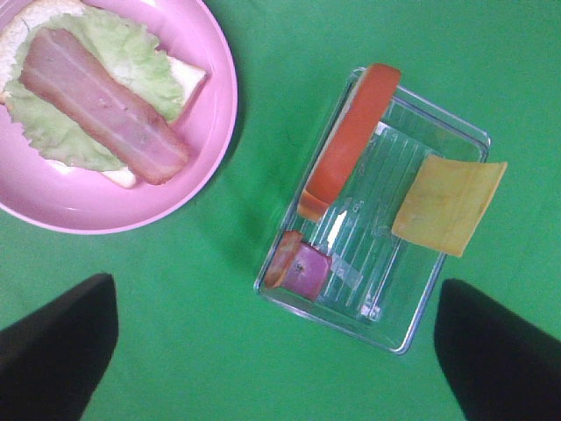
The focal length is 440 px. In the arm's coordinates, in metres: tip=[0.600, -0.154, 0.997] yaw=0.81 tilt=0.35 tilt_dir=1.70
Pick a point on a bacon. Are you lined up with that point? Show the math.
Bacon: at (61, 72)
Where the gripper would land: (204, 204)
Offset right in the picture ~ -0.102 m
Offset up in the picture ~ 0.099 m
Picture right, in the arm's axes = (cos(yaw), sin(yaw)) = (cos(0.81), sin(0.81)) = (0.689, 0.724)
Picture up, in the arm's axes = (-sin(yaw), cos(yaw)) = (-0.724, 0.689)
Move = offset right * picture right + offset up * picture up = -0.102 * (0.689, 0.724) + 0.099 * (-0.724, 0.689) = (-0.142, -0.006) m
Goal = tip + move = (0.600, -0.154) + (-0.142, -0.006) = (0.458, -0.160) m
Distance to move = sqrt((-0.142)**2 + (-0.006)**2) = 0.142 m
Lined up (within 0.02 m)? 0.142 >= 0.02, so no
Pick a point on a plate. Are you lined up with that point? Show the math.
Plate: at (76, 201)
Where the gripper would land: (204, 204)
Offset right in the picture ~ -0.096 m
Offset up in the picture ~ 0.005 m
Picture right, in the arm's axes = (cos(yaw), sin(yaw)) = (cos(0.81), sin(0.81)) = (0.689, 0.724)
Picture up, in the arm's axes = (-sin(yaw), cos(yaw)) = (-0.724, 0.689)
Move = offset right * picture right + offset up * picture up = -0.096 * (0.689, 0.724) + 0.005 * (-0.724, 0.689) = (-0.070, -0.066) m
Goal = tip + move = (0.600, -0.154) + (-0.070, -0.066) = (0.530, -0.220) m
Distance to move = sqrt((-0.070)**2 + (-0.066)**2) = 0.096 m
Lined up (within 0.02 m)? 0.096 >= 0.02, so no
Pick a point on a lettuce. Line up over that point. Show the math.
Lettuce: at (121, 43)
Where the gripper would land: (204, 204)
Offset right in the picture ~ -0.061 m
Offset up in the picture ~ 0.122 m
Picture right, in the arm's axes = (cos(yaw), sin(yaw)) = (cos(0.81), sin(0.81)) = (0.689, 0.724)
Picture up, in the arm's axes = (-sin(yaw), cos(yaw)) = (-0.724, 0.689)
Move = offset right * picture right + offset up * picture up = -0.061 * (0.689, 0.724) + 0.122 * (-0.724, 0.689) = (-0.130, 0.040) m
Goal = tip + move = (0.600, -0.154) + (-0.130, 0.040) = (0.470, -0.114) m
Distance to move = sqrt((-0.130)**2 + 0.040**2) = 0.136 m
Already lined up (within 0.02 m)? 0.136 >= 0.02, so no
